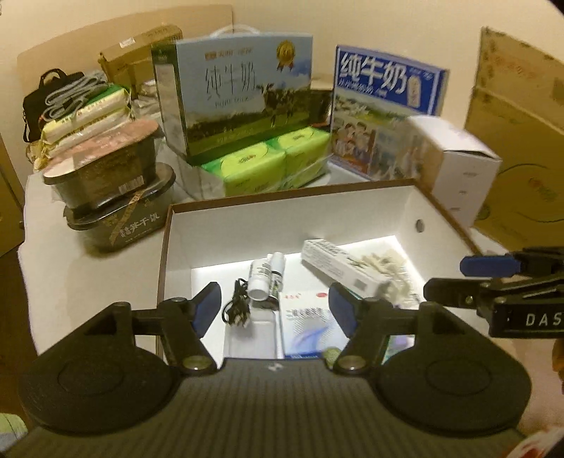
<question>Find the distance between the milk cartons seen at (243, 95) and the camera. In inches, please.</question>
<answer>15.5 in</answer>
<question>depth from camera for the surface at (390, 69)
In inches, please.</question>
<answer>15.5 in</answer>
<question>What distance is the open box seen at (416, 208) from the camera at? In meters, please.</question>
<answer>0.352 m</answer>
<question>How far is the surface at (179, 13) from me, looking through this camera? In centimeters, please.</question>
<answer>107.2 cm</answer>
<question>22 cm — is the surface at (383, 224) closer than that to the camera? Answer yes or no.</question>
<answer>no</answer>
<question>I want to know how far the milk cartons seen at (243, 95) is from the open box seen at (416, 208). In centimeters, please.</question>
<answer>32.5 cm</answer>
